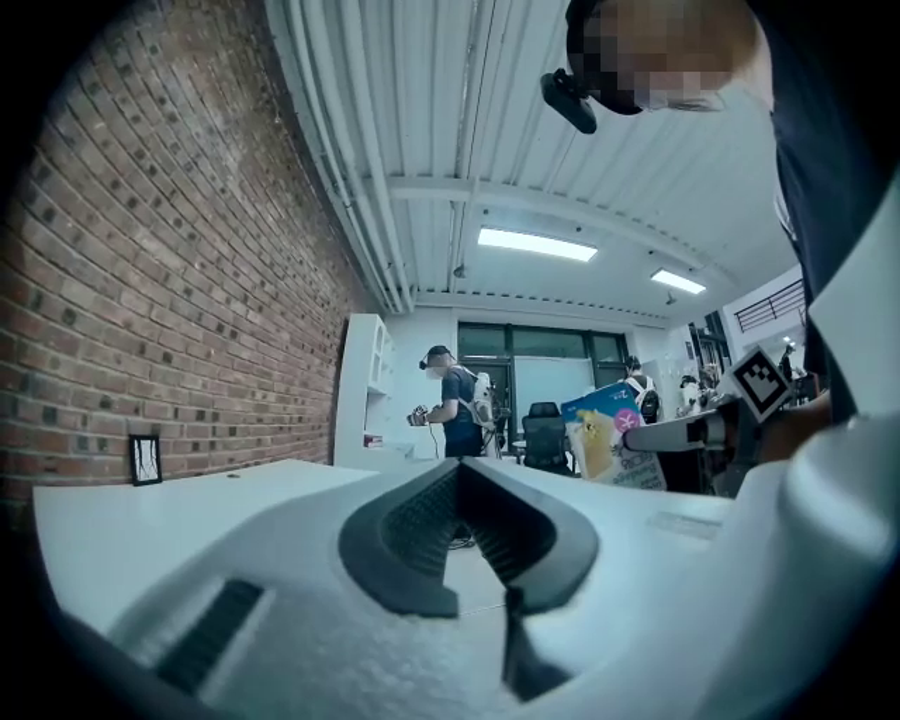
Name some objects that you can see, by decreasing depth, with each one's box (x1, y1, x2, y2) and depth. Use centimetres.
- black office chair: [522, 402, 571, 475], 231.8 cm
- white bookshelf: [335, 314, 412, 471], 171.5 cm
- white backpack: [457, 366, 494, 429], 147.4 cm

